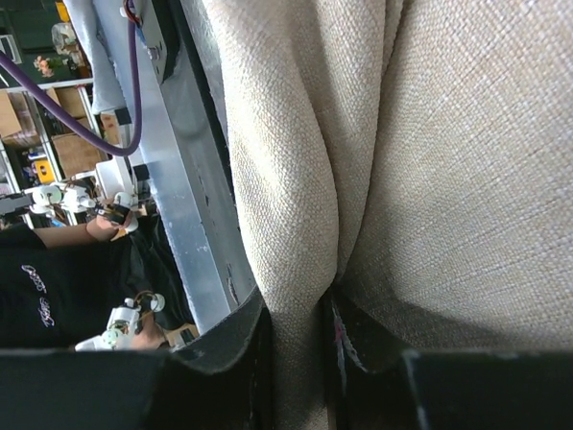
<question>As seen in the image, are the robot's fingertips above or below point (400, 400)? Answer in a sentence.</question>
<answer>The robot's fingertips appear above point (400, 400) in the image.</answer>
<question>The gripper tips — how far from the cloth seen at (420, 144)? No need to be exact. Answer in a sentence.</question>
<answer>The gap between the jaw tips and the cloth seen at (420, 144) is about 0.08 m.</answer>
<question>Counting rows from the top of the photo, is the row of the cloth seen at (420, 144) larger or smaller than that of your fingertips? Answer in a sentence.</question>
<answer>The row number is smaller for the cloth seen at (420, 144).</answer>
